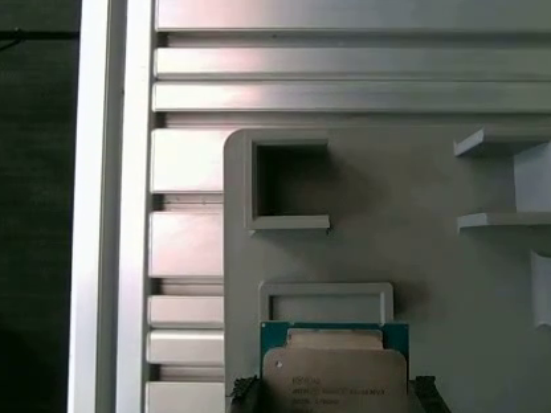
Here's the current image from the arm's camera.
Q: The grey plastic fixture plate at column 437, row 306 is how far from the camera, in cm?
A: Approximately 23.7 centimeters
Q: How far would I have to move to get from the grey plastic fixture plate at column 437, row 306 to the point at column 429, row 321 in a straight line, in cm?
A: Approximately 0.8 centimeters
Q: How far apart are the point at column 468, row 205 and the point at column 404, row 137 in real space, point to point, in cm?
A: Approximately 4.3 centimeters
Q: Out of the point at column 44, row 66 and the point at column 305, row 389, which one is the farther away?
A: The point at column 44, row 66
Q: Say how far the point at column 473, row 285 is from the point at column 106, row 277. Measure in cm.
A: Approximately 17.2 centimeters
Q: i need the depth for the point at column 404, row 137
Measure in cm.
A: Approximately 24.2 centimeters
Q: Quick check: how far is the point at column 44, row 66 from the point at column 305, row 389, in cm?
A: Approximately 117.0 centimeters
